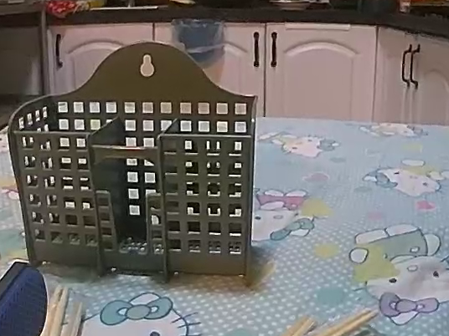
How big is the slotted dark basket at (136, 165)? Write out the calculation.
Physical size: about 17.5 cm
Edge pixels: (126, 271), (135, 44)
Apparent size = sqrt((135 - 126)^2 + (271 - 44)^2) = 227 px
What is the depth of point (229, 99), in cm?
40.1
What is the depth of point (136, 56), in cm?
39.7
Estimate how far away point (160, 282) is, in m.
0.355
